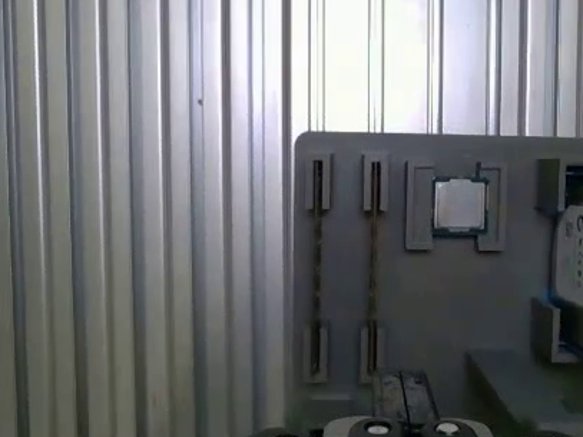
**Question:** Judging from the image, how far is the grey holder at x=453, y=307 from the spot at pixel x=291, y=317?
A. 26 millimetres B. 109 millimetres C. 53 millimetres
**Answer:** B. 109 millimetres

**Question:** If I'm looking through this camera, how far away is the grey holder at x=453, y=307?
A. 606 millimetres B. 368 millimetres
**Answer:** B. 368 millimetres

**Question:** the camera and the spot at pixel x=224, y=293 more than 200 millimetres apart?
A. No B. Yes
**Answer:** B. Yes

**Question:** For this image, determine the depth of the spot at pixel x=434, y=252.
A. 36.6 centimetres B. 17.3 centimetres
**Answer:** A. 36.6 centimetres

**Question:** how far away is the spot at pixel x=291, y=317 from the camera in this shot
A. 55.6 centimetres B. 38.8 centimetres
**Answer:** B. 38.8 centimetres

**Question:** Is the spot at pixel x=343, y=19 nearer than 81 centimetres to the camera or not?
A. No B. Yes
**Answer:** B. Yes

